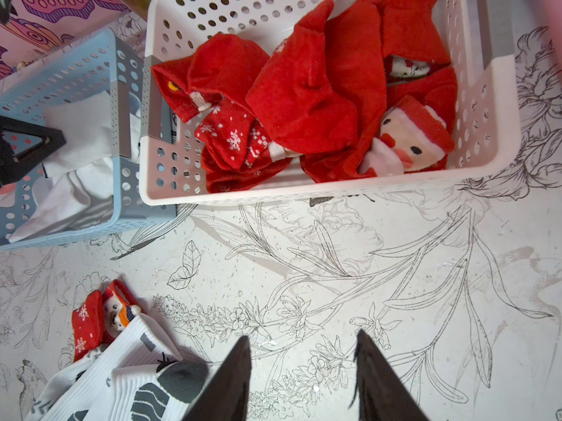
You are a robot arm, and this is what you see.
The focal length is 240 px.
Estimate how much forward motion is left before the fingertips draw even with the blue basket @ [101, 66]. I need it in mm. 301 millimetres
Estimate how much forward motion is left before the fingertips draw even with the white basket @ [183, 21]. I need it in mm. 267 millimetres
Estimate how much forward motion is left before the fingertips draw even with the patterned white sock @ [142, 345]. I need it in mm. 137 millimetres
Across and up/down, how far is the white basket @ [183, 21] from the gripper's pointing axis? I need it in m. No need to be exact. left: 0.14 metres and up: 0.14 metres
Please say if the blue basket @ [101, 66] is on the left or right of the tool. left
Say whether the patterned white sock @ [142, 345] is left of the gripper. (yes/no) yes
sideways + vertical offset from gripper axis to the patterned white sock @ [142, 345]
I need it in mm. left: 202 millimetres and down: 187 millimetres
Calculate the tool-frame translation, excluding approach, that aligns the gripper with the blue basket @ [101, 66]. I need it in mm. left: 268 millimetres and up: 104 millimetres
